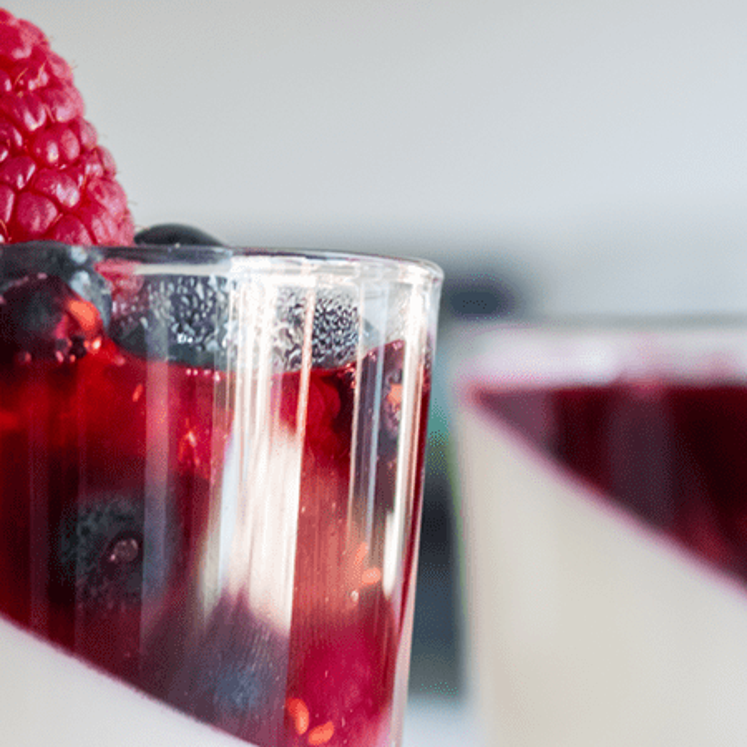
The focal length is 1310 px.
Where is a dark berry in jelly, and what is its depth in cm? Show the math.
Position in the image: (113, 551)
Edges: (55, 565), (176, 538)
Size in the image = √((176 - 55)² + (565 - 538)²) = 124 px
True size ≈ 1.2 cm
Distance from the camera = focal length × true size / size in the image = 1310 × 1.2 / 124 = 12.7 cm
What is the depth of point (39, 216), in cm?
15.7
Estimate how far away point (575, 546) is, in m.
0.162
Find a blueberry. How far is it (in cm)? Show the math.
Position in the image: (233, 673)
Edges: (226, 731), (239, 600)
Size in the image = √((239 - 226)² + (731 - 600)²) = 132 px
True size ≈ 1.4 cm
Distance from the camera = focal length × true size / size in the image = 1310 × 1.4 / 132 = 13.9 cm
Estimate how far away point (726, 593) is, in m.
0.154
